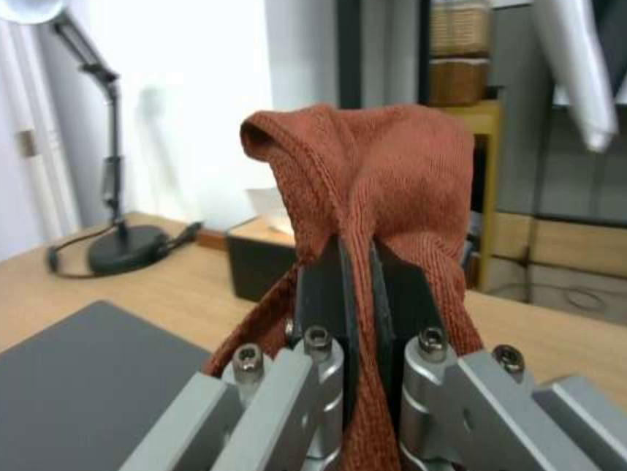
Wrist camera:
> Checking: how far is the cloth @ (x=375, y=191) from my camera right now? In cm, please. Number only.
14.4
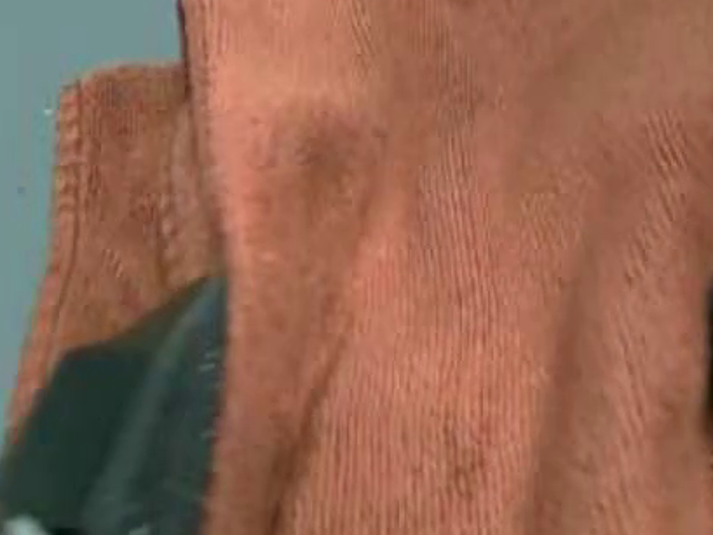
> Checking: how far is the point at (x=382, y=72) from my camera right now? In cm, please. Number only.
17.3
